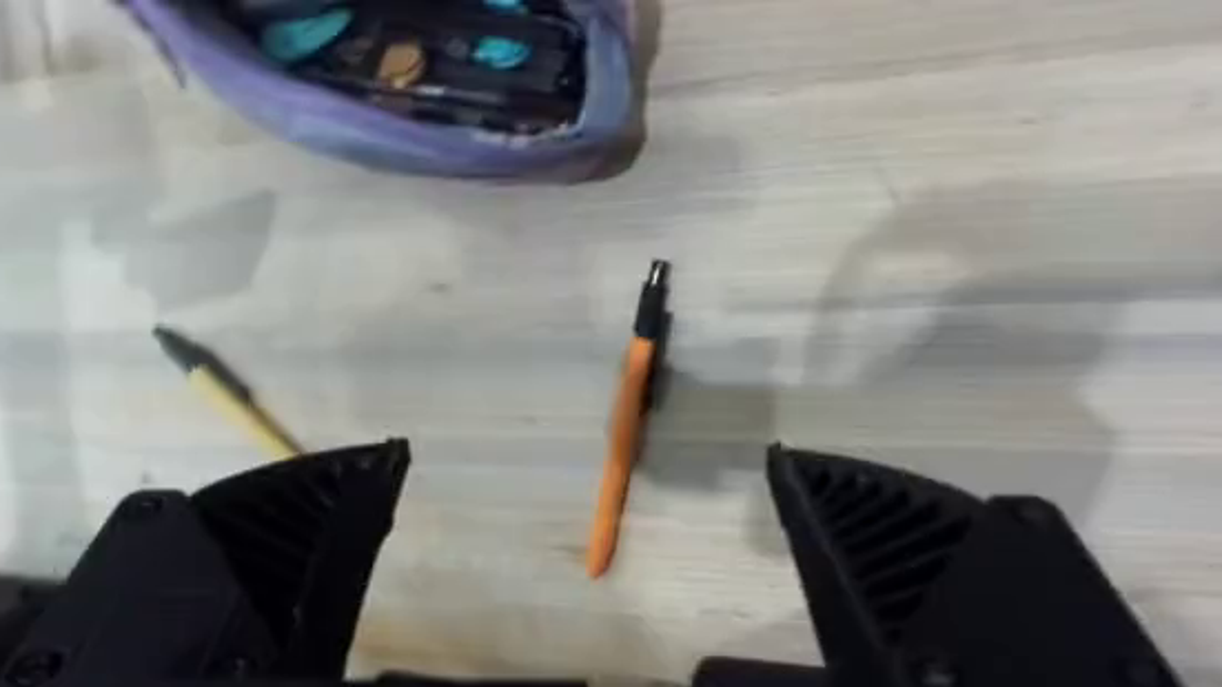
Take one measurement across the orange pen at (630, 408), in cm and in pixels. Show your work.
Physical size: about 14.6 cm
Edge pixels: (590, 577), (665, 262)
Apparent size = sqrt((665 - 590)^2 + (577 - 262)^2) = 324 px
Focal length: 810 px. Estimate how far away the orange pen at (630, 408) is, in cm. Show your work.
Distance from the camera = focal length * physical size / apparent size = 810 * 14.6 / 324 = 36.5 cm
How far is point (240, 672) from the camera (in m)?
0.127
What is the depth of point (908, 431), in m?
0.326
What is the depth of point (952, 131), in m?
0.305
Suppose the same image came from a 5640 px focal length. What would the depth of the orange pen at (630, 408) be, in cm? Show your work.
Distance from the camera = focal length * physical size / apparent size = 5640 * 14.6 / 324 = 254.1 cm
